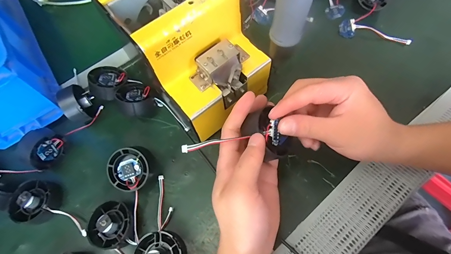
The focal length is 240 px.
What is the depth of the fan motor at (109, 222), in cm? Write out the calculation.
Endpoints: (109, 200), (109, 249)
Physical size ≈ 5.7 cm
Apparent size = 249 − 200 = 49 px
Distance from the camera = focal length × physical size ÷ apparent size = 240 × 5.7 ÷ 49 = 27.9 cm
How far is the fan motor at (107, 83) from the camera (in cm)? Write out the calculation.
Endpoints: (87, 78), (127, 78)
Physical size ≈ 6.1 cm
Apparent size = 127 − 87 = 40 px
Distance from the camera = focal length × physical size ÷ apparent size = 240 × 6.1 ÷ 40 = 36.6 cm
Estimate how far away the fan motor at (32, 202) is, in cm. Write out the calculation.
Endpoints: (9, 201), (62, 201)
Physical size ≈ 6.8 cm
Apparent size = 62 − 9 = 53 px
Distance from the camera = focal length × physical size ÷ apparent size = 240 × 6.8 ÷ 53 = 30.8 cm
